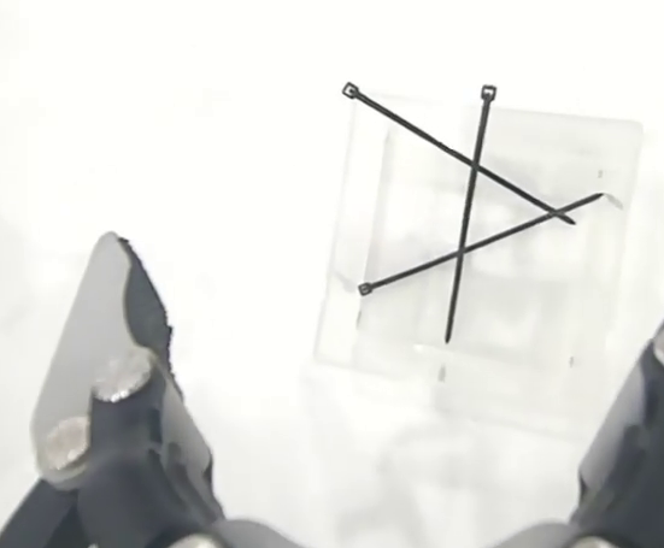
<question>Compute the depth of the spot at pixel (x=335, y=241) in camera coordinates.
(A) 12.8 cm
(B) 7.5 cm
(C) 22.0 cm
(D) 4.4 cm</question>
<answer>(C) 22.0 cm</answer>
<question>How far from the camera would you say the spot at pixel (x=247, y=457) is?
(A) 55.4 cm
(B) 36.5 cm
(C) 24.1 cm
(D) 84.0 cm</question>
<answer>(C) 24.1 cm</answer>
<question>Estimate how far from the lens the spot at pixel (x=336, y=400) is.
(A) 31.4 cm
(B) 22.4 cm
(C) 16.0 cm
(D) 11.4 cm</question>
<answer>(B) 22.4 cm</answer>
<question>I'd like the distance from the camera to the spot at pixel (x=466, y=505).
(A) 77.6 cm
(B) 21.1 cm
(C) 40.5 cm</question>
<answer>(B) 21.1 cm</answer>
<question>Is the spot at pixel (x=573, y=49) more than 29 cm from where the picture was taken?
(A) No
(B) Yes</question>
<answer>(A) No</answer>
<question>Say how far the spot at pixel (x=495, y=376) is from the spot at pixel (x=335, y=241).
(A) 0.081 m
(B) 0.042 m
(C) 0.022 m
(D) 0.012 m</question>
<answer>(A) 0.081 m</answer>
